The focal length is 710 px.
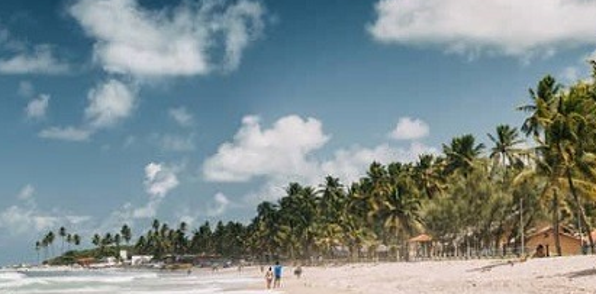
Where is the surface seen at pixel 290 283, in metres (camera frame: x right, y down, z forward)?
(-0.63, 11.57, 59.45)

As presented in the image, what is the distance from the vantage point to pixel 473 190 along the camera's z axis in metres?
79.2

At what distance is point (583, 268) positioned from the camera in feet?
104

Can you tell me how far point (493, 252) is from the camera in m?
65.6

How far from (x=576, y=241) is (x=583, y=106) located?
100ft

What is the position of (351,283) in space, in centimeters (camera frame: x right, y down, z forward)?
(387, 987, 5072)

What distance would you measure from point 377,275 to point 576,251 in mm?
23778

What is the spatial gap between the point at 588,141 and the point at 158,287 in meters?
36.9

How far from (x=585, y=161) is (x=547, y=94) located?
35.0ft

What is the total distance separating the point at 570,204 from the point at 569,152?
35929mm

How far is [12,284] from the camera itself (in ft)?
253

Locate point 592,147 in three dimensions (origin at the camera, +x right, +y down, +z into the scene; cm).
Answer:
(1833, 3, 4434)

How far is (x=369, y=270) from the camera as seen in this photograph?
70137 mm

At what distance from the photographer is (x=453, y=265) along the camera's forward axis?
5312 cm

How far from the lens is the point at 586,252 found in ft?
145

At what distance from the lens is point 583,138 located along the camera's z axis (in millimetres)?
43642

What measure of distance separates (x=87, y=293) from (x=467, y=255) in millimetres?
40514

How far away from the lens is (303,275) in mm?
77054
